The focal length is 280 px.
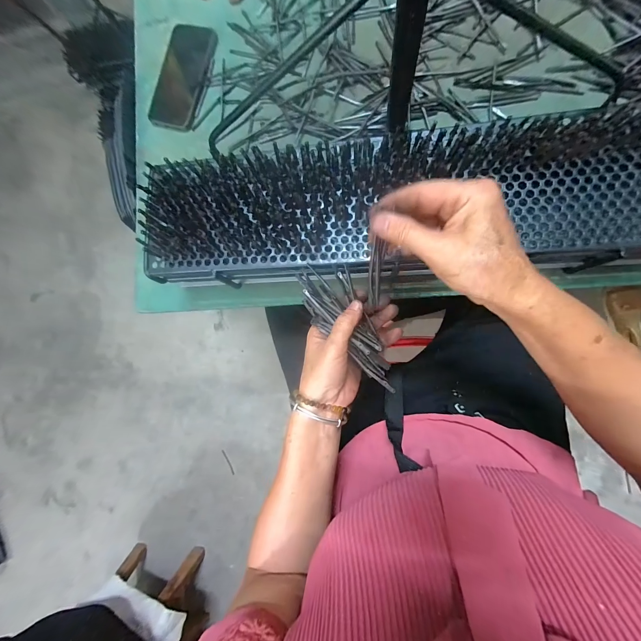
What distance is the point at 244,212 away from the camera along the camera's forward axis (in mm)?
326

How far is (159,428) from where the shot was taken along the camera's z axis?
1.140 meters

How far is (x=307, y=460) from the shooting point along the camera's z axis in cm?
28.9

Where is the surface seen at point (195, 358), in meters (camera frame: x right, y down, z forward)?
(-0.489, 0.151, 1.096)

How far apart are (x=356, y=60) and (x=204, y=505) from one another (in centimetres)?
139.6

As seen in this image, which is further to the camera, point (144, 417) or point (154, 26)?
point (144, 417)

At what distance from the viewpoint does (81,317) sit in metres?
1.263

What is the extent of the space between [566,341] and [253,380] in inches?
39.54

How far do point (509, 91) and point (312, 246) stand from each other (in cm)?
34.4

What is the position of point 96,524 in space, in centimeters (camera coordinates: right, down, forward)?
(-96.7, 87.9, 120.4)

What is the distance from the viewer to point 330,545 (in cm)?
24.8

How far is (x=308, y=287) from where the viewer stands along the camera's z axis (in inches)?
11.89

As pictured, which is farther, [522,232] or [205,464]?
[205,464]

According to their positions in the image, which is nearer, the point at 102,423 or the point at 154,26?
the point at 154,26

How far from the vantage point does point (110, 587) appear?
96.3 cm

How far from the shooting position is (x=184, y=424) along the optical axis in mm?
1110

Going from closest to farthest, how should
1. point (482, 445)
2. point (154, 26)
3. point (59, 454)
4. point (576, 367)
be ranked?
point (576, 367) < point (482, 445) < point (154, 26) < point (59, 454)

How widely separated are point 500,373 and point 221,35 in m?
0.670

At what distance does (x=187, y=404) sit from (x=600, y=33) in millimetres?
1357

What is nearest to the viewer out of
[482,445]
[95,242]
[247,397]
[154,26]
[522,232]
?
[522,232]

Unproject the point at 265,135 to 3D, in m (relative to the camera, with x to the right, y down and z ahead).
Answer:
(-0.085, -0.284, 0.428)

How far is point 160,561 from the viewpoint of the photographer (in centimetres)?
111.1

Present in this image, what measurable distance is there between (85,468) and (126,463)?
16.5 centimetres
